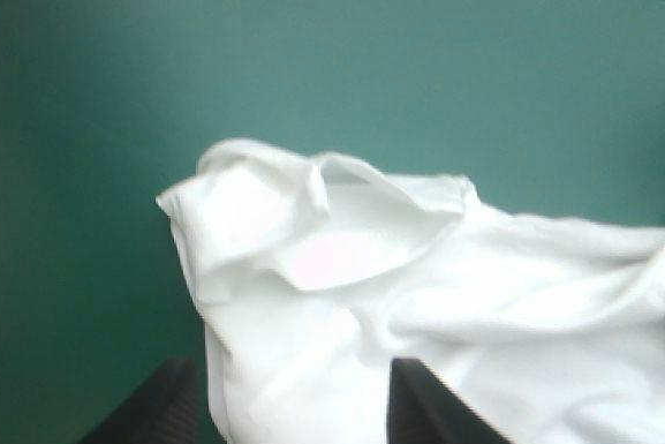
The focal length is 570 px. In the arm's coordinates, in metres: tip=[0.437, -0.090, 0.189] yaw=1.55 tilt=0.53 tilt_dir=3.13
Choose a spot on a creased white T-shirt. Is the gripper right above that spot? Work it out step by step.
Creased white T-shirt: at (331, 268)
Spot straight below the gripper: (298, 373)
Gap right in the image: about 0.014 m
Gap up in the image: about 0.040 m
Image right, in the arm's axes = (cos(yaw), sin(yaw)) = (cos(1.55), sin(1.55)) = (0.021, 1.000)
Image up, in the arm's axes = (-sin(yaw), cos(yaw)) = (-1.000, 0.021)
Move = gap right * image right + gap up * image up = 0.014 * (0.021, 1.000) + 0.040 * (-1.000, 0.021) = (-0.040, 0.015) m
Goal = tip + move = (0.437, -0.090) + (-0.040, 0.015) = (0.397, -0.075) m
Distance to move = sqrt((-0.040)^2 + 0.015^2) = 0.043 m
Lined up (within 0.02 m)? 0.043 >= 0.02, so no
